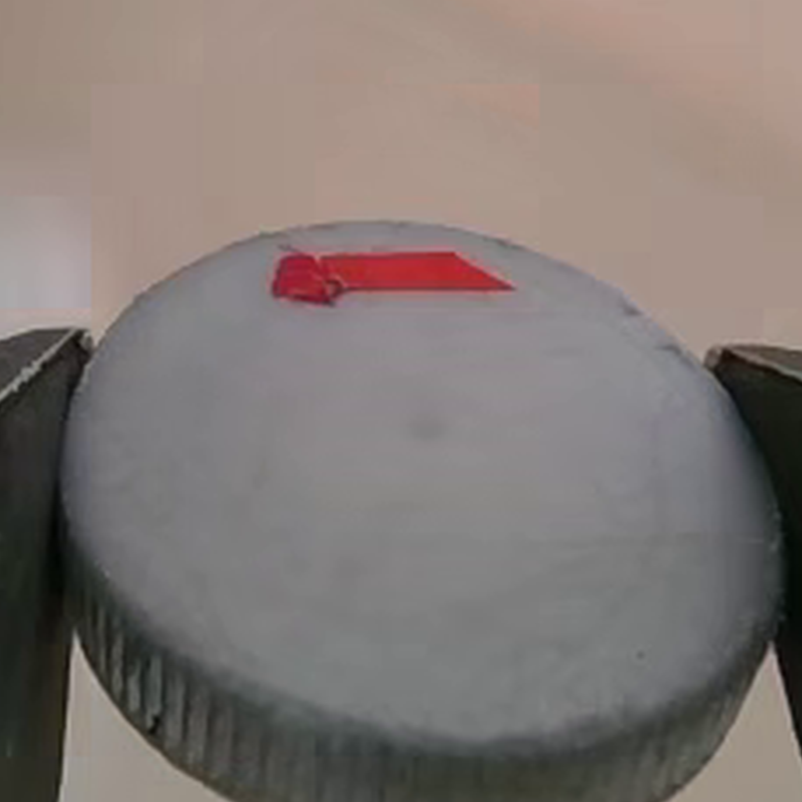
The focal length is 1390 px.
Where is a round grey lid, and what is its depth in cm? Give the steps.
Location: (425, 537)
Edges: (68, 539), (779, 539)
Apparent size = 779 − 68 = 711 px
Actual size ≈ 4.3 cm
Distance from the camera = focal length × actual size ÷ apparent size = 1390 × 4.3 ÷ 711 = 8.4 cm
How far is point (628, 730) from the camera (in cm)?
7.3
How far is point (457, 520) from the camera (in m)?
0.08
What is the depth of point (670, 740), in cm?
7.4
